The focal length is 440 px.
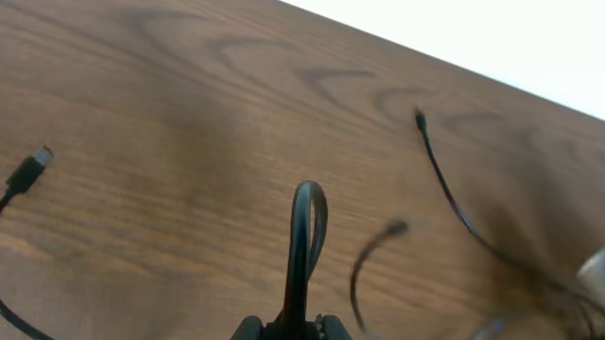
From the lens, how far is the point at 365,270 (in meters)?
0.44

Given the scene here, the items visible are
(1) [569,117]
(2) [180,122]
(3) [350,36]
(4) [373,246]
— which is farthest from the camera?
(1) [569,117]

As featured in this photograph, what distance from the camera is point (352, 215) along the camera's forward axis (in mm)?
456

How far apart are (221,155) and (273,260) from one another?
4.43 inches

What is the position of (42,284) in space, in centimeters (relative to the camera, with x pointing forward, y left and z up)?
(31.9, 19.6, -8.6)

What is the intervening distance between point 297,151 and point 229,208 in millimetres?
102

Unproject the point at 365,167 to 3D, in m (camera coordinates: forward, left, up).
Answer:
(0.488, -0.069, 0.003)

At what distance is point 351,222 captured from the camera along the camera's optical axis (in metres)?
0.45

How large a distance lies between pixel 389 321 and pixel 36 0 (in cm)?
45.6

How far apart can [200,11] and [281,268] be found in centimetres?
29.2

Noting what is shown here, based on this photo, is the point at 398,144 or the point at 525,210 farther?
the point at 525,210

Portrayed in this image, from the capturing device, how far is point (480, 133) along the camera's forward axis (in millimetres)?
589

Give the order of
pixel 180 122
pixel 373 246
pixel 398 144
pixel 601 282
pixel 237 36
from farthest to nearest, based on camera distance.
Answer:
pixel 398 144, pixel 237 36, pixel 373 246, pixel 180 122, pixel 601 282

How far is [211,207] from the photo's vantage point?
398mm

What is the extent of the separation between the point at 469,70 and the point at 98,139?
50.4 cm

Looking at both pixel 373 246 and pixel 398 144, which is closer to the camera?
pixel 373 246

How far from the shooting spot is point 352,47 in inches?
21.88

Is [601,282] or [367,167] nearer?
[601,282]

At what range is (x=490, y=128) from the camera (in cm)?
60.4

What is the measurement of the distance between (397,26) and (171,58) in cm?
29.3

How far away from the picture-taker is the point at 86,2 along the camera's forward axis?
43.0 cm

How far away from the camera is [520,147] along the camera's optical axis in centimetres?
61.3

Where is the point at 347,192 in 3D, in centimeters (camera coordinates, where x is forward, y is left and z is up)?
(46.5, -4.8, -2.4)
